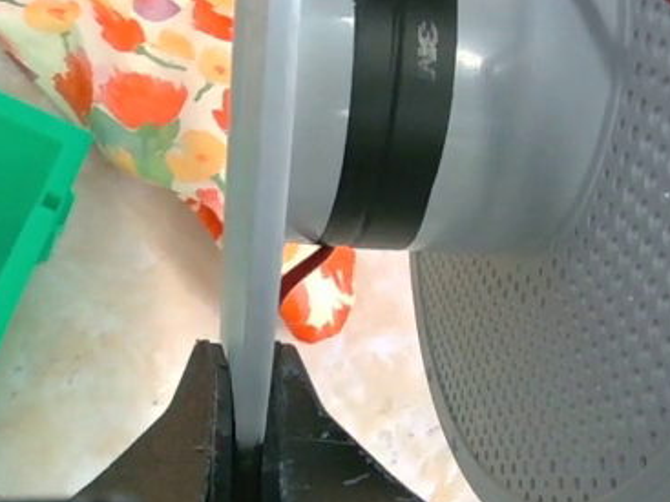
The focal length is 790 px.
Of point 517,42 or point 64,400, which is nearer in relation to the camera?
point 517,42

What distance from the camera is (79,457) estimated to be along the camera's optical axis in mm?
352

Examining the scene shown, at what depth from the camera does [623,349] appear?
131 millimetres

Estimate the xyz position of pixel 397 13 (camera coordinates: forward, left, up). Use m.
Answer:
(0.133, -0.010, 0.039)

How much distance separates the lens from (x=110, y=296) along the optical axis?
1.248ft

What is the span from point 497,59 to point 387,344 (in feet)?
1.031

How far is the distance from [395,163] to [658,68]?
43 mm

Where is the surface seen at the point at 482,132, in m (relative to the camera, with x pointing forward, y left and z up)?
(0.139, -0.025, 0.020)

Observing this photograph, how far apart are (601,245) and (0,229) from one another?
0.993ft

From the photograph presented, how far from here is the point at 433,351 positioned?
0.645 feet

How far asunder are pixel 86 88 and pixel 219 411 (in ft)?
1.019

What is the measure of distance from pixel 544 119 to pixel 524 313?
40mm

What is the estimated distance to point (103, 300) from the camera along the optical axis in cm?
37.8

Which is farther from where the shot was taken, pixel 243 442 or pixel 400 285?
pixel 400 285

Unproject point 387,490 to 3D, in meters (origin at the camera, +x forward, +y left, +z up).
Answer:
(0.082, -0.005, -0.025)

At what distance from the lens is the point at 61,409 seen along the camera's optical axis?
35.4 centimetres

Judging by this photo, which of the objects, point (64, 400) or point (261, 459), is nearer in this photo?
point (261, 459)

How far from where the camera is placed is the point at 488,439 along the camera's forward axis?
0.167 m

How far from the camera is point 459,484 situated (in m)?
0.430

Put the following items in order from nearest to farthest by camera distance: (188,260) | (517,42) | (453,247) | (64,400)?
(517,42)
(453,247)
(64,400)
(188,260)

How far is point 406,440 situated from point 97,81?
24.5 cm

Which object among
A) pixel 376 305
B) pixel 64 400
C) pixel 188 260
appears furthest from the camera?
pixel 376 305

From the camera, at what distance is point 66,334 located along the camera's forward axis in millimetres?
366
